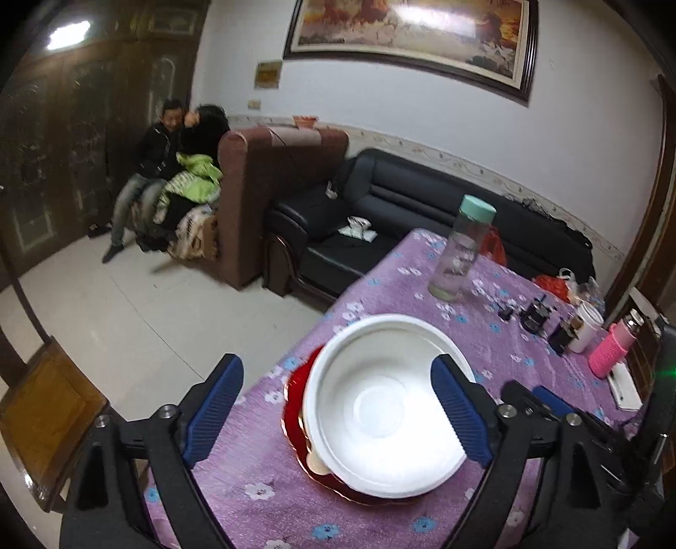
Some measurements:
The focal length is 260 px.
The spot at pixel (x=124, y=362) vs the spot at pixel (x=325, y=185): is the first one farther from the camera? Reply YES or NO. NO
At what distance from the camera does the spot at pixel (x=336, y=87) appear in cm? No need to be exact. about 154 cm
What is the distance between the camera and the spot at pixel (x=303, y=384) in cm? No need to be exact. about 25 cm
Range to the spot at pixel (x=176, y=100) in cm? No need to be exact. about 127 cm
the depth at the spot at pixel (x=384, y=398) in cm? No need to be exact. about 22 cm
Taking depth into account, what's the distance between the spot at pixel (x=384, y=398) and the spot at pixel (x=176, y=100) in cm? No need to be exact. about 217 cm
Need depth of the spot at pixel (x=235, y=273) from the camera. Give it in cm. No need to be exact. about 140 cm
